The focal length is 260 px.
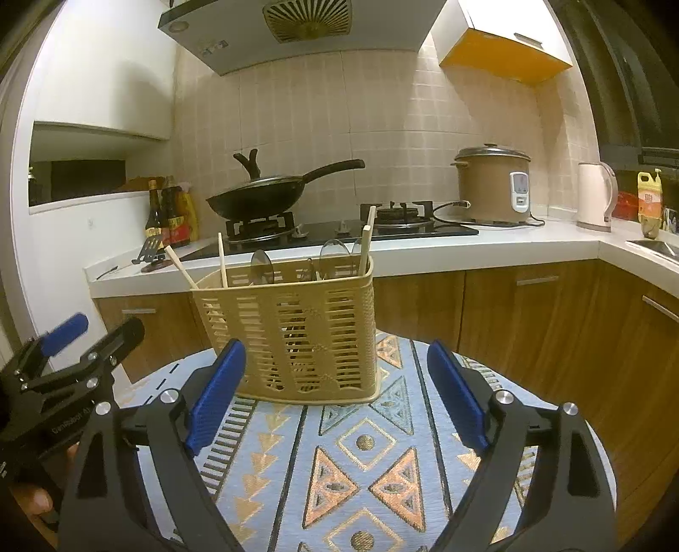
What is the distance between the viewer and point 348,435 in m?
0.217

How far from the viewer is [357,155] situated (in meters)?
0.940

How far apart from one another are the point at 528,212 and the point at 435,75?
2.286 feet

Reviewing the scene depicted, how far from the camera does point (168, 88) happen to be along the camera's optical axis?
2.576 feet

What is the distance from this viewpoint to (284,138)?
0.924m

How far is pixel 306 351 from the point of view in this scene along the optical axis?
0.239 meters

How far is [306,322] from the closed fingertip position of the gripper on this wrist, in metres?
0.102

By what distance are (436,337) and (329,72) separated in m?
1.037

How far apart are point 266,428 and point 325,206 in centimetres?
88.7

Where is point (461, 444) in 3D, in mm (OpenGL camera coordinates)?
(110, -151, -180)

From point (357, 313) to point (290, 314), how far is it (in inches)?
2.30

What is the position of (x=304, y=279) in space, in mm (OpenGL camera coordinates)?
(-38, -3, -289)

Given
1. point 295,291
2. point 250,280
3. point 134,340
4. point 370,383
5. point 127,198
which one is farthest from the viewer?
point 127,198

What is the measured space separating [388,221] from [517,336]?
463 mm

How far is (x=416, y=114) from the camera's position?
874 mm

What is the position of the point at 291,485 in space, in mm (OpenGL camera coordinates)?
(-39, -176, -165)

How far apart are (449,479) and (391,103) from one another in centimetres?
112.1

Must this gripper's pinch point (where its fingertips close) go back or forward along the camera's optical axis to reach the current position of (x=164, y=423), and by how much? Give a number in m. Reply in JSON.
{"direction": "back", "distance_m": 0.074}

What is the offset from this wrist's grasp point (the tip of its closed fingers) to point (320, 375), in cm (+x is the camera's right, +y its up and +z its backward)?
(-1.9, -6.2, -11.9)

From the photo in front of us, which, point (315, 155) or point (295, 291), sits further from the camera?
point (315, 155)

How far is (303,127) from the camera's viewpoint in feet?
2.985

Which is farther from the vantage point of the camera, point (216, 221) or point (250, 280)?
point (216, 221)

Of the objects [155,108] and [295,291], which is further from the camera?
[155,108]

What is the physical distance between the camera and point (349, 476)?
0.563 feet

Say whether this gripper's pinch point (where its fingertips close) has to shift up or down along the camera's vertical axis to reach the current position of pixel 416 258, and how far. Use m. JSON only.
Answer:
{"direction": "up", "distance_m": 0.069}

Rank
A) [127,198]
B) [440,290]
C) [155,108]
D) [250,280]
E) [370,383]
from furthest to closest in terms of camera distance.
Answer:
[155,108]
[127,198]
[440,290]
[250,280]
[370,383]

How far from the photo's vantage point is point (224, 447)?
0.204 m
